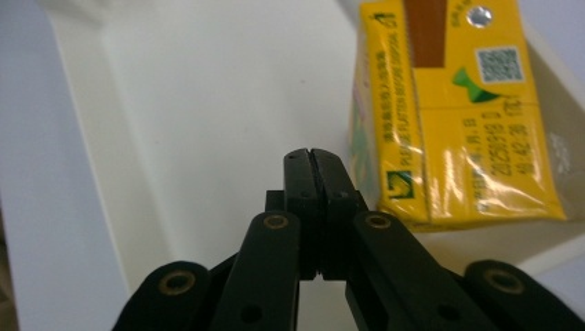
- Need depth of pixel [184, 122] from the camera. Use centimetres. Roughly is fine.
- 21 centimetres
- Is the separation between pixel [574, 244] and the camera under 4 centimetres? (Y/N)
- N
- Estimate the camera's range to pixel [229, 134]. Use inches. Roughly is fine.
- 8 inches
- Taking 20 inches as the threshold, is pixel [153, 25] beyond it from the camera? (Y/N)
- N
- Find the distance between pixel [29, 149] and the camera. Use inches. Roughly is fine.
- 9 inches
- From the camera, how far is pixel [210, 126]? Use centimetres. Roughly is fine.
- 20 centimetres
